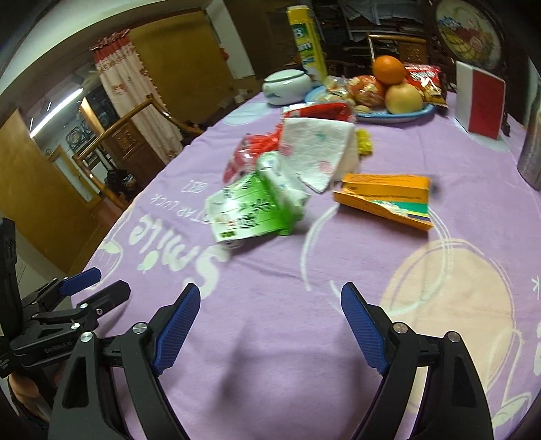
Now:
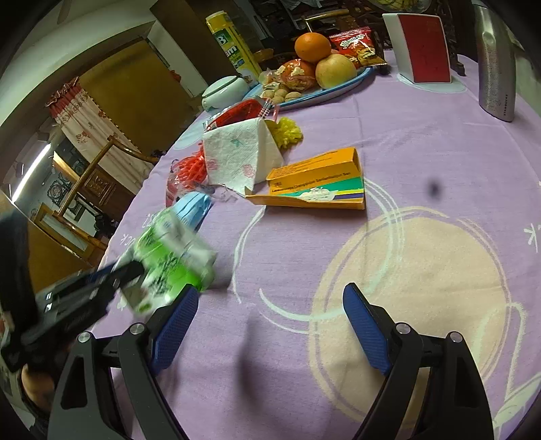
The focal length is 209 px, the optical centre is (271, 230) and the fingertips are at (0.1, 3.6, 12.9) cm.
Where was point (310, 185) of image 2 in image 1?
[383, 198]
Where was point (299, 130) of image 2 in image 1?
[371, 145]
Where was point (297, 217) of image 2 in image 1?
[369, 222]
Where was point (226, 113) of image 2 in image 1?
[313, 107]
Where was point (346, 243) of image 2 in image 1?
[410, 255]
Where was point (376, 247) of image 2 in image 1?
[433, 264]
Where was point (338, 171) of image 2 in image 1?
[412, 194]
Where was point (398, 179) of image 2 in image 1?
[452, 214]
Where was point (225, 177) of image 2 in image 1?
[295, 166]
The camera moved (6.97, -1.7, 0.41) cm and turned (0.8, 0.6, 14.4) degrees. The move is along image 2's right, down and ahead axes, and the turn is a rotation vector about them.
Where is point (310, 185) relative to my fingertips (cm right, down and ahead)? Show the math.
Match in image 1: (383, 198)
Lens distortion: too large to triangulate
Estimated depth ≈ 19.7 cm
Right of the camera ≈ 3.7 cm
Down from the camera ≈ -4.4 cm
From the fingertips = (right, down, depth) - fingertips = (3.7, -4.4, 19.7) - (0.1, 3.6, 12.9) = (3.6, -8.0, 6.8) cm
Between the fingers? no
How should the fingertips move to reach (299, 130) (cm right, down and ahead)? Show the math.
Match in image 1: (371, 145)
Lens distortion: too large to triangulate
Estimated depth ≈ 25.9 cm
Right of the camera ≈ 3.8 cm
Down from the camera ≈ -13.5 cm
From the fingertips = (right, down, depth) - fingertips = (3.8, -13.5, 25.9) - (0.1, 3.6, 12.9) = (3.7, -17.1, 13.0) cm
Between the fingers? no
